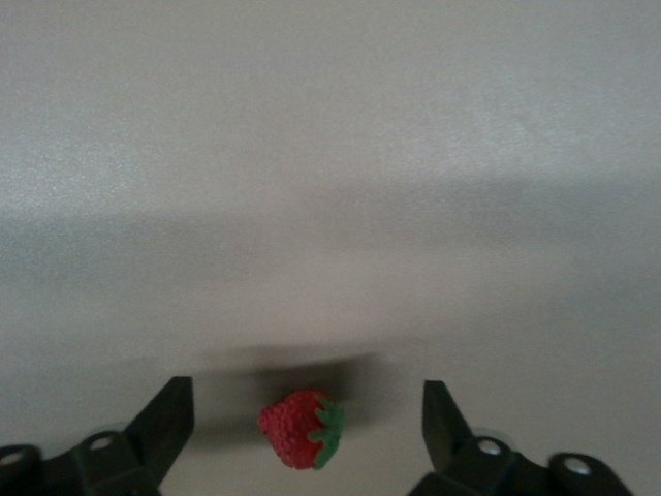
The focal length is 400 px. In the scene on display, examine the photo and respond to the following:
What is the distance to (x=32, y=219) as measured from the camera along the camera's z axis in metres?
0.161

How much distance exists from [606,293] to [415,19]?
5.90 inches

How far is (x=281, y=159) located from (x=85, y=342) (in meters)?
0.115

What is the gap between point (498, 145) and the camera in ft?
0.563

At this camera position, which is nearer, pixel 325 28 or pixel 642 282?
pixel 325 28

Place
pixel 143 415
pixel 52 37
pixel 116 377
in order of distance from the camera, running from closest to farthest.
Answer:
pixel 143 415 → pixel 52 37 → pixel 116 377

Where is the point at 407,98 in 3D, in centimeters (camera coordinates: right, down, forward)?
(3.1, -6.4, 16.6)

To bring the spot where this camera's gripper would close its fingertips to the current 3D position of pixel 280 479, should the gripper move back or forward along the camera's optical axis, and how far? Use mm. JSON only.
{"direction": "forward", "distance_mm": 21}

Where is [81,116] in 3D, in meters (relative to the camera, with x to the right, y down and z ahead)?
(-0.100, -0.054, 0.157)

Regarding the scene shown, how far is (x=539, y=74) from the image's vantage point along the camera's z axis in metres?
0.168

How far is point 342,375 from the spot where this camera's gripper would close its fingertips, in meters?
0.023

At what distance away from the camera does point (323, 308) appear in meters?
0.176

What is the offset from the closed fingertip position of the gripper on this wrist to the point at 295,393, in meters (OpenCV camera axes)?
(-0.006, -0.002, 0.007)

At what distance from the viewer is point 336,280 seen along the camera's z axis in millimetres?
174

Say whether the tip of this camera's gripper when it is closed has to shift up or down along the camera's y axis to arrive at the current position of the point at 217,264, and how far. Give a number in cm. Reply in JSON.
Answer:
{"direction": "up", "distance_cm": 5.7}

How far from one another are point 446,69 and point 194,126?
106mm

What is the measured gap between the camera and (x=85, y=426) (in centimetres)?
17.5

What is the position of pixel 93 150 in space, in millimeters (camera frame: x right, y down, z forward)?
(-96, -41, 159)

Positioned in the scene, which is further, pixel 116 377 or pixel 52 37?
pixel 116 377

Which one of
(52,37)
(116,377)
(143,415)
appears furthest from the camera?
(116,377)

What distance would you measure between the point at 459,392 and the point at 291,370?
0.079m

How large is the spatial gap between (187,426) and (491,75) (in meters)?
0.184

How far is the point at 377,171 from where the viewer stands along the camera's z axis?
0.555 ft

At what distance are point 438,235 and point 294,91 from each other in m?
0.085

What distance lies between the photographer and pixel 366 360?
0.593 ft

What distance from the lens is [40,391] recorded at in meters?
0.172
